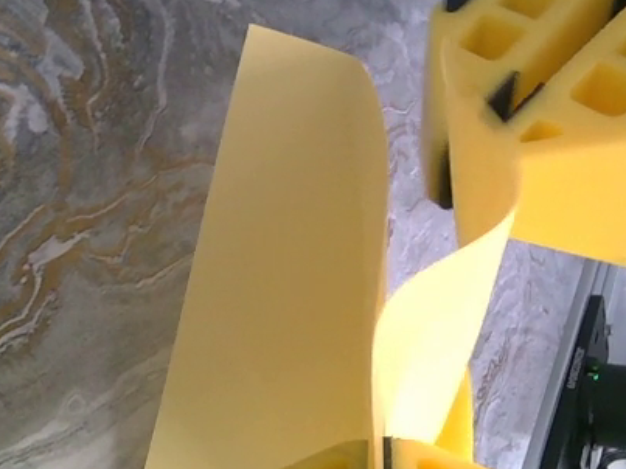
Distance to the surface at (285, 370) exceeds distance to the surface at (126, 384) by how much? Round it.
approx. 2 cm
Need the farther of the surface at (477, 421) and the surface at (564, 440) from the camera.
the surface at (564, 440)
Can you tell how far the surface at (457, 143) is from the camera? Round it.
approx. 11 cm
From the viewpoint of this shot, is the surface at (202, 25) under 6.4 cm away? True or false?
false
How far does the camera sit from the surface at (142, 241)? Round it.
approx. 12 cm
